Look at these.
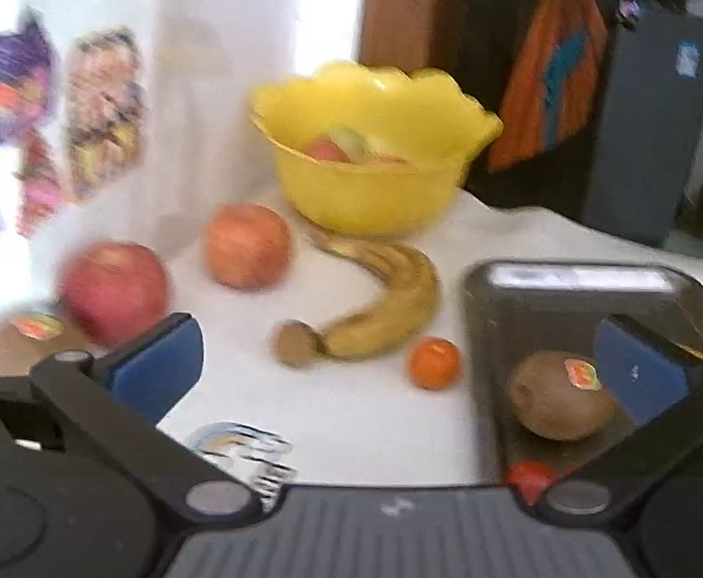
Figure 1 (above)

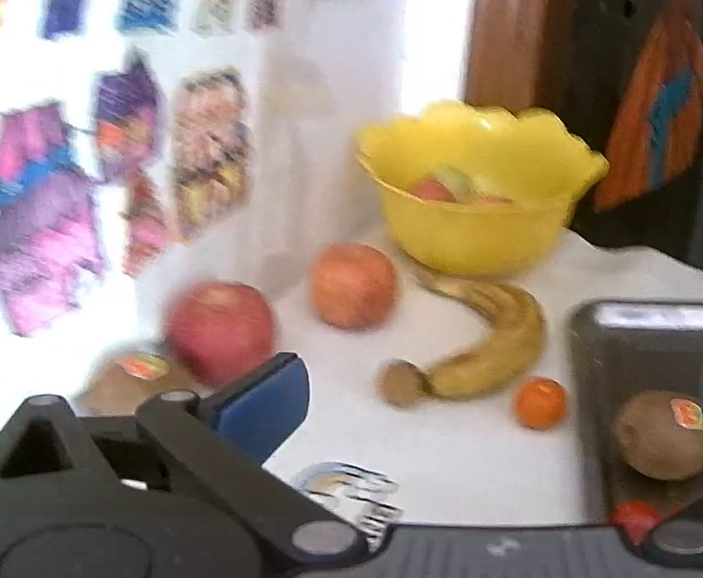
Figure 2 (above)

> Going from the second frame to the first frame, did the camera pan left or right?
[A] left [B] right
[B] right
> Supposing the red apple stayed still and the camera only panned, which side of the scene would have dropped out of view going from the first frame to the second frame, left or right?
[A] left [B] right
[B] right
